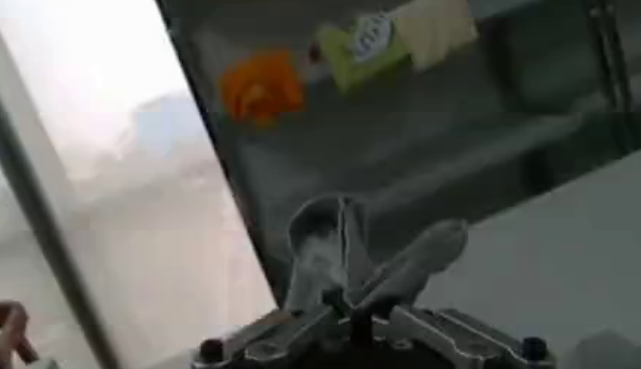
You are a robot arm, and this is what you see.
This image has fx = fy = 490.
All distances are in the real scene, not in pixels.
The distance separating the point at (519, 151) and the point at (538, 80) is roughly 31 cm.
The point at (231, 152) sits 151 cm from the camera.
The depth of the point at (479, 143) is 136 cm.
The distance between the lens and the point at (616, 248) is 51 cm.
Between the point at (613, 96) and the point at (260, 158), the distance is 99 cm.
Checking the point at (260, 158) against the point at (613, 96), the one with less depth is the point at (613, 96).
The distance between the lens and the point at (519, 151) is 126 cm.
